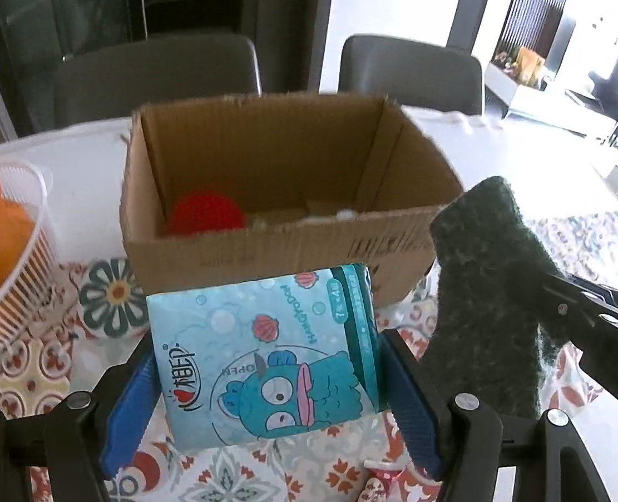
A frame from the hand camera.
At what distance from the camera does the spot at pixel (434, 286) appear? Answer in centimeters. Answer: approximately 37 centimeters
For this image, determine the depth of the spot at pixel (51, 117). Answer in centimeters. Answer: approximately 121 centimeters
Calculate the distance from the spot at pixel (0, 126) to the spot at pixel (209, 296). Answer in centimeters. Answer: approximately 177 centimeters
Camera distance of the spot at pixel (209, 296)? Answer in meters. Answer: approximately 0.10 meters
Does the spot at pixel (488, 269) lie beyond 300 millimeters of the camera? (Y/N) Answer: N
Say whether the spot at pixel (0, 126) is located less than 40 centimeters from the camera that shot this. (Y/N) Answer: N
